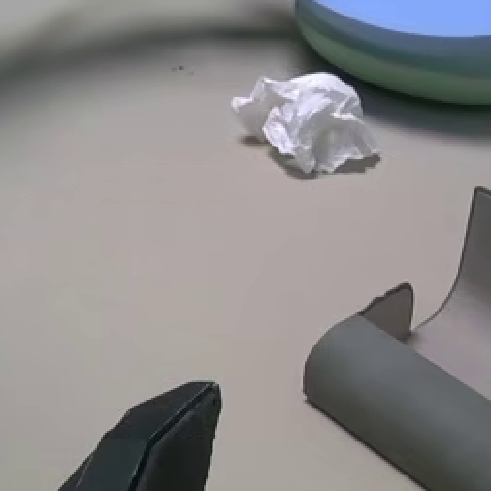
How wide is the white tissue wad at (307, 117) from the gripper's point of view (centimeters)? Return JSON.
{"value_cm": 5.2}

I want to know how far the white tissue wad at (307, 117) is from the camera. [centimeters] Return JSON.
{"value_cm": 35.7}

